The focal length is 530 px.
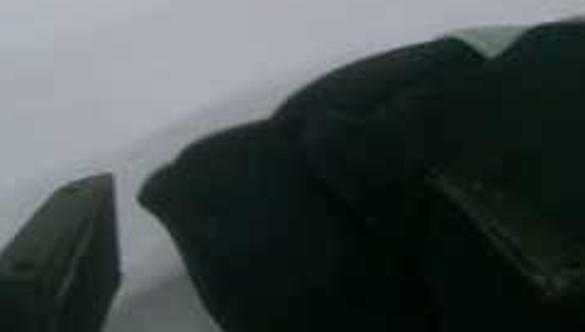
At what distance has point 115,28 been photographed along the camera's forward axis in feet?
0.557

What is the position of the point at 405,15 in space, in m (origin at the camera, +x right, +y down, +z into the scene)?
(0.045, -0.061, 0.225)

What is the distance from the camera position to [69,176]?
0.134 metres

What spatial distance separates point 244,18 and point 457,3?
0.102 metres

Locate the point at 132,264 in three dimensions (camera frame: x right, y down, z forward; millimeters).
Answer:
(-39, 24, 126)

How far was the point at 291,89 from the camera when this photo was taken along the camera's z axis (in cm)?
17.9

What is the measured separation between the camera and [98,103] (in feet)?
0.492

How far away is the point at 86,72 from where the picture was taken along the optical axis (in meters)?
0.156

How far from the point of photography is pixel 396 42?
21.2 centimetres

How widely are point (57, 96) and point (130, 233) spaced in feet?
0.174

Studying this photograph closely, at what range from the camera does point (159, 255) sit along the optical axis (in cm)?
12.7

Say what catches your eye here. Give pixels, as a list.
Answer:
- black fabric [386, 206]

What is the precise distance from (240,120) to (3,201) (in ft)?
0.237

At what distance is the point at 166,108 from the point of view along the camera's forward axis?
6.21 inches

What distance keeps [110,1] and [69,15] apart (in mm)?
17
